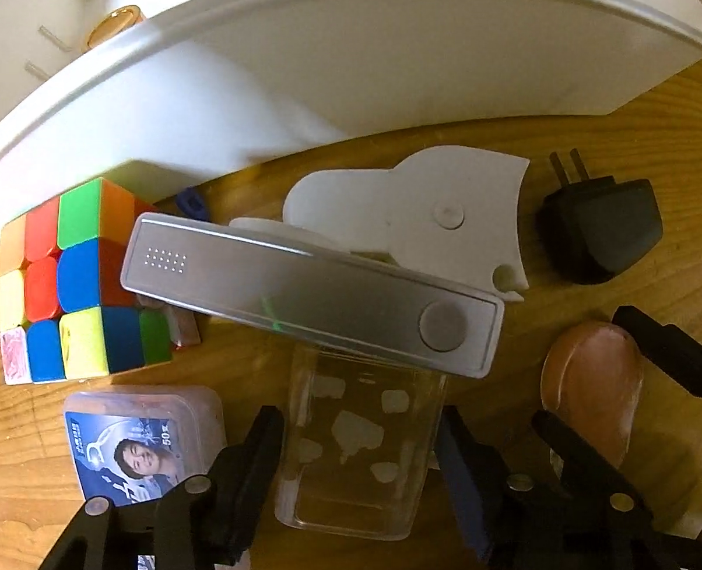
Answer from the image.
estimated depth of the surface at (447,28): 0.070 metres
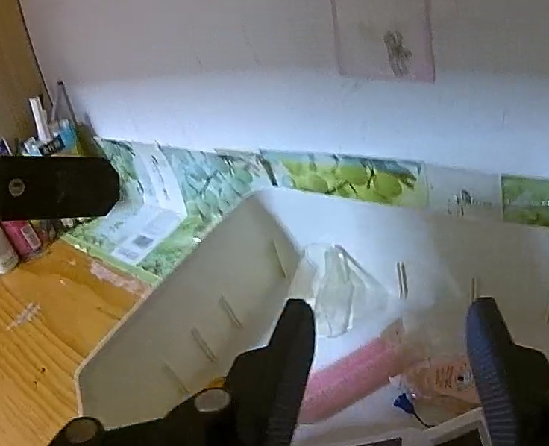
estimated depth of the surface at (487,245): 0.283 metres
